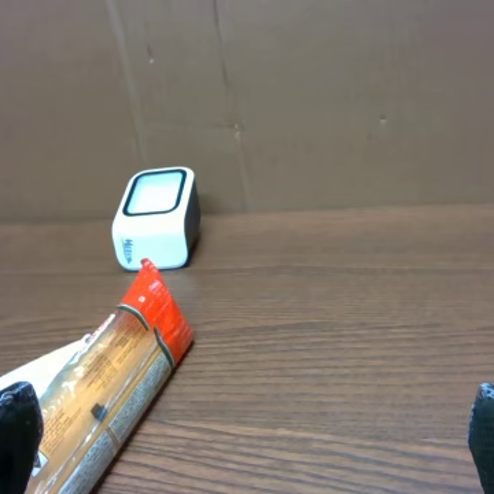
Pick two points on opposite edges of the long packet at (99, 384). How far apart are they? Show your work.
True size ≈ 6.5 cm
Edge pixels: (67, 362), (142, 413)
Apparent size = √((142 - 67)² + (413 - 362)²) = 91 px
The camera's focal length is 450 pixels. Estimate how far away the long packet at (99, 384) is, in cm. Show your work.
Depth = focal length · true size / apparent size = 450 · 6.5 / 91 = 32.1 cm
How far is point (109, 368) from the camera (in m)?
0.310
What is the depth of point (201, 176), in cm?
65.9
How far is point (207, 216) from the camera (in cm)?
67.5
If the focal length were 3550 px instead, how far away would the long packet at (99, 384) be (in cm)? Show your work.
Depth = focal length · true size / apparent size = 3550 · 6.5 / 91 = 253.6 cm
